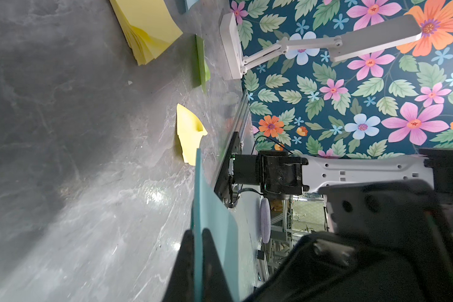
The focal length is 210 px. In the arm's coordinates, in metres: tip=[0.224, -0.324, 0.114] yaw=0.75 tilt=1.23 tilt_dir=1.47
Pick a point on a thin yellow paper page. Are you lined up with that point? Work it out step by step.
Thin yellow paper page: pixel (189, 125)
Spot straight below the gripper: (63, 217)
Error right in the image ≈ 0.167 m
Error up in the image ≈ 0.087 m
Image right, in the arm's axes = (cos(yaw), sin(yaw)) = (cos(0.75), sin(0.75)) = (0.732, 0.682)
Image up, in the arm's axes = (-sin(yaw), cos(yaw)) = (-0.682, 0.732)
Move = error right × image right + error up × image up = 0.167 × (0.732, 0.682) + 0.087 × (-0.682, 0.732) = (0.063, 0.178) m
Target = tip + move = (0.224, -0.324) + (0.063, 0.178) = (0.287, -0.146) m
Distance to move = √(0.063² + 0.178²) = 0.189 m
Lined up (within 0.02 m)? 0.189 ≥ 0.02, so no
